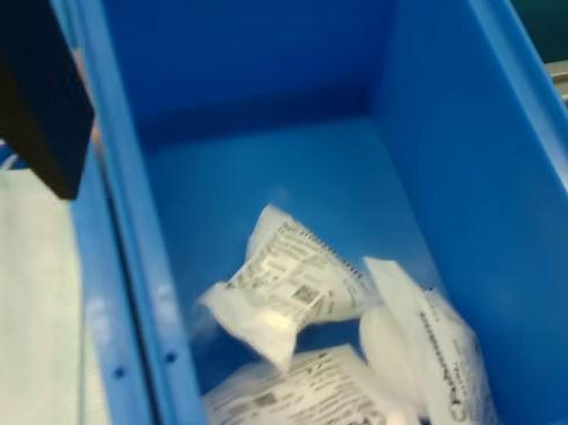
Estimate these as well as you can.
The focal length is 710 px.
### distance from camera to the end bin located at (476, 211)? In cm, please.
28.9 centimetres

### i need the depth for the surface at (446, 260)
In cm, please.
32.7 centimetres

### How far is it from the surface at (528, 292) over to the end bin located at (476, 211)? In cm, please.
4.2 centimetres

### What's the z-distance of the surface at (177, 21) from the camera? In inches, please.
11.9 inches

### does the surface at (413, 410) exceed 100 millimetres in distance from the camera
yes

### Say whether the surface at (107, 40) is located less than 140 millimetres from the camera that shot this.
no

